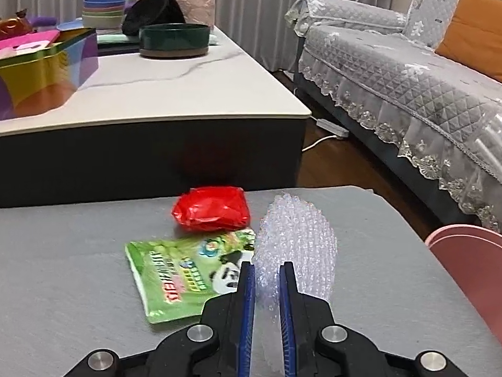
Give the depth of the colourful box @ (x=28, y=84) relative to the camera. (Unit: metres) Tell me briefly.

Along the camera's viewing axis, the colourful box @ (x=28, y=84) is 0.275 metres out.

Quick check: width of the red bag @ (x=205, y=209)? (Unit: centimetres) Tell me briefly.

A gripper closing on the red bag @ (x=205, y=209) needs an opening of about 7.6 centimetres.

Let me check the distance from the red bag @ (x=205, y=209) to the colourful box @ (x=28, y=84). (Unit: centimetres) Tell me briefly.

The real-world distance between the red bag @ (x=205, y=209) and the colourful box @ (x=28, y=84) is approximately 25.4 centimetres.

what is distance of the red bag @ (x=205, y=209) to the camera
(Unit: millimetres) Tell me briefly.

From the lens, the red bag @ (x=205, y=209) is about 306 millimetres away.

